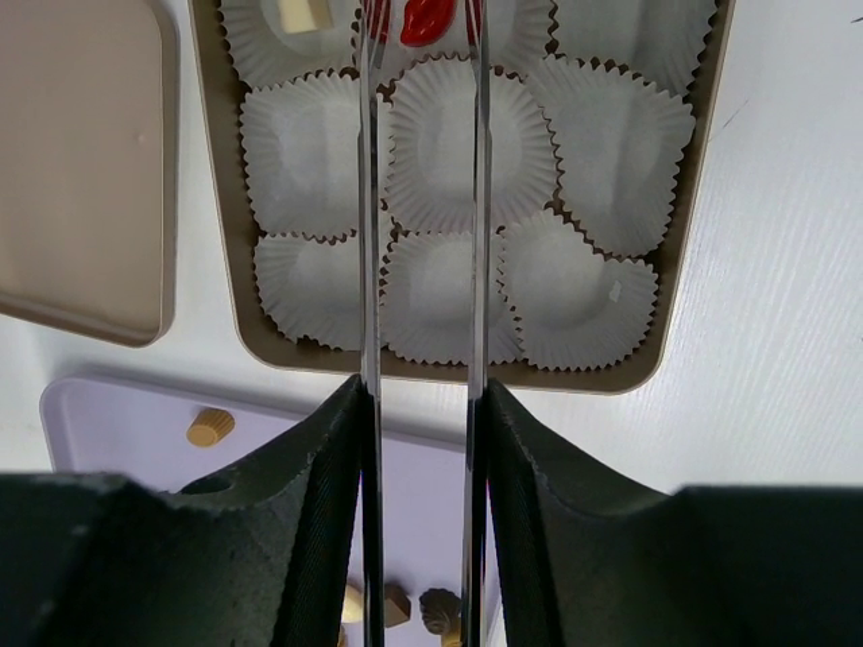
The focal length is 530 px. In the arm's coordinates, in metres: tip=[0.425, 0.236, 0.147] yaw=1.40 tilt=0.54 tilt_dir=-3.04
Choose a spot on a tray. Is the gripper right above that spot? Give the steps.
Tray: at (88, 66)
Going straight down, the gripper lands at: (464, 279)
Error right in the image: about -0.185 m
Error up in the image: about 0.095 m
Image right, in the arm's axes = (cos(yaw), sin(yaw)) = (cos(1.40), sin(1.40)) = (0.170, 0.985)
Image up, in the arm's axes = (-sin(yaw), cos(yaw)) = (-0.985, 0.170)
Move = error right * image right + error up * image up = -0.185 * (0.170, 0.985) + 0.095 * (-0.985, 0.170) = (-0.125, -0.166) m
Goal = tip + move = (0.425, 0.236) + (-0.125, -0.166) = (0.300, 0.070) m
Distance to move = sqrt((-0.125)^2 + (-0.166)^2) = 0.208 m
Lined up (within 0.02 m)? 0.208 >= 0.02, so no
